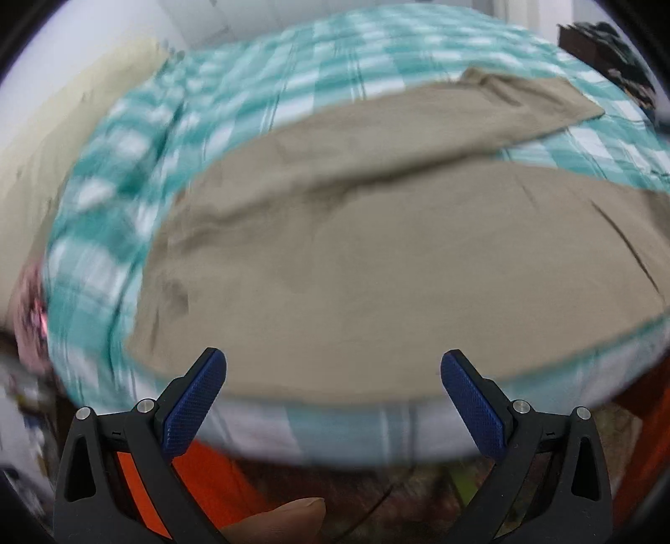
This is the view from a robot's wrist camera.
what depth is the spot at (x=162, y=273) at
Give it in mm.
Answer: The depth is 263 millimetres.
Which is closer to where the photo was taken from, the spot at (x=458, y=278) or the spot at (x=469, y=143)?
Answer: It's the spot at (x=458, y=278).
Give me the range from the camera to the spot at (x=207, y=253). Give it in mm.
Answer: 280 millimetres from the camera.
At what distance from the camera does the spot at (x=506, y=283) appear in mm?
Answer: It's roughly 175 millimetres from the lens.
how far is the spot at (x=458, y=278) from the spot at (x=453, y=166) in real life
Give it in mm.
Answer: roughly 145 millimetres
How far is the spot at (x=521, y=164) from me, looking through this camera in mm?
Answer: 227 millimetres or so.
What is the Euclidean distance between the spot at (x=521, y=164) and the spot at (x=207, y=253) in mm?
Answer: Roughly 394 millimetres.
